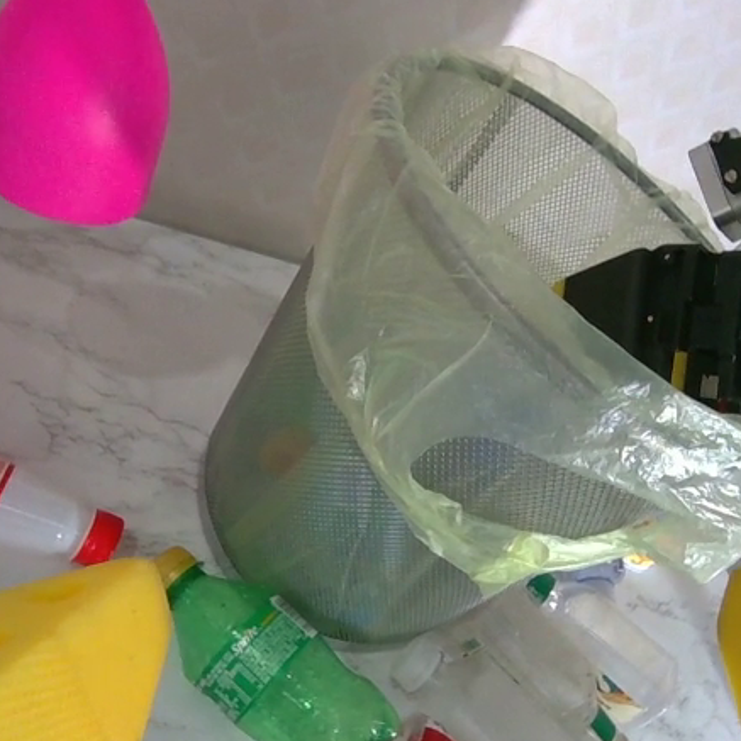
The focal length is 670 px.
Would the gripper be moving toward the bin at x=287, y=428 if it shifted to the right?
Answer:
No
Is the end effector's horizontal position to the left of the green bottle at x=278, y=674?
Answer:
No
To get to the bin at x=287, y=428, does the green bottle at x=278, y=674 need to travel up or down in the frame?
Answer:
up
